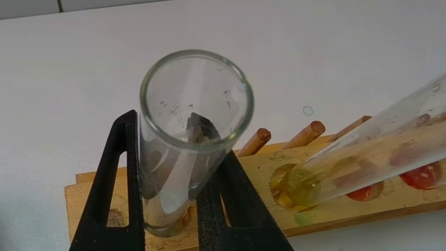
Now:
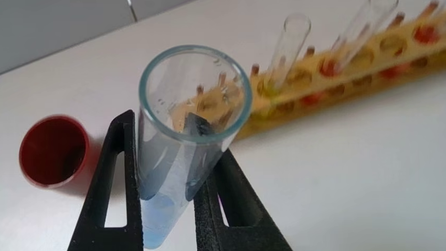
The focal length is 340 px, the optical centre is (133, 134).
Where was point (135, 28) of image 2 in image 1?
[59, 18]
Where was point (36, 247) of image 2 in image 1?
out of view
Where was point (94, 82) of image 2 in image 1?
out of view
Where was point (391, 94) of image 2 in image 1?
out of view
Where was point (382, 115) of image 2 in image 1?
[435, 249]
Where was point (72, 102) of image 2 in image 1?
out of view
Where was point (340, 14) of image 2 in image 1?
[370, 72]
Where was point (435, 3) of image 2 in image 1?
out of view
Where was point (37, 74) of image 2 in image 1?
out of view
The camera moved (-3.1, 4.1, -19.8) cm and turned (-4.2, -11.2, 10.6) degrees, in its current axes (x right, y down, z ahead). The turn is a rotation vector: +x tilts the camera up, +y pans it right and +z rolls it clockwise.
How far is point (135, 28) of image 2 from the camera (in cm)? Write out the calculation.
Match in image 1: (59, 18)
Lens distortion: small
Without the rotation = (59, 18) rotated by (4.2, 11.2, -10.6) degrees = (103, 3)
Disparity in x = 103 - 135 = -32 px
Pixels from centre = 103 - 133 = -30 px
Depth = (focal length · move right - pixels from centre · move ahead) / disparity = (340 · (-3.1) - (-30) · (-19.8)) / (-32) = (-1054 - 594) / (-32) = -1648 / (-32) = 51.5 cm
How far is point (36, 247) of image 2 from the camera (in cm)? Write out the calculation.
Match in image 1: out of view, so can't triangulate
Estimated depth ≈ 43.1 cm
